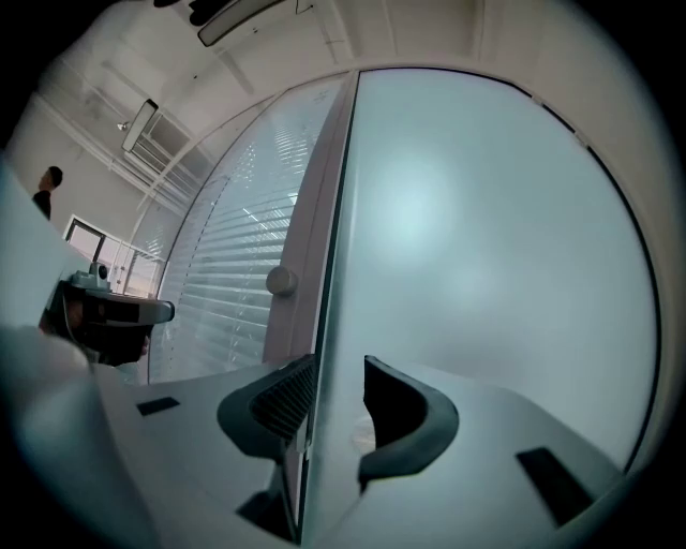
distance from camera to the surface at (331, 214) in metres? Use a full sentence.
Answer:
From the viewpoint of this photo, the surface at (331, 214) is 0.185 m away.
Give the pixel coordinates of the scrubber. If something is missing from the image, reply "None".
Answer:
None
